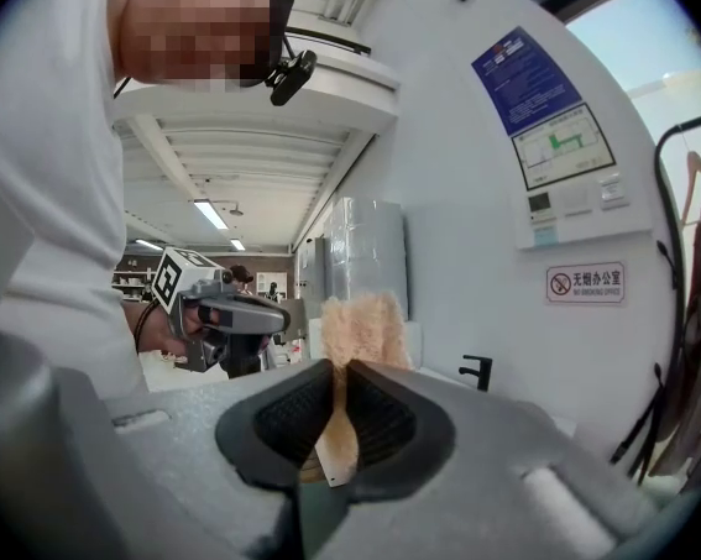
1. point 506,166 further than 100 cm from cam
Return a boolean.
False
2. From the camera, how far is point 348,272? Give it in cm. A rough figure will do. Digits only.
91
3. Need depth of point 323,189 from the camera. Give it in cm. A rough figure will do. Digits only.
235
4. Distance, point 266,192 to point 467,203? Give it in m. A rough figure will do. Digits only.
2.71
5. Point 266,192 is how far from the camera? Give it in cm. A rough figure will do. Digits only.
247
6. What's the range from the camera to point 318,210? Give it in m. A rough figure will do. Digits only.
2.81
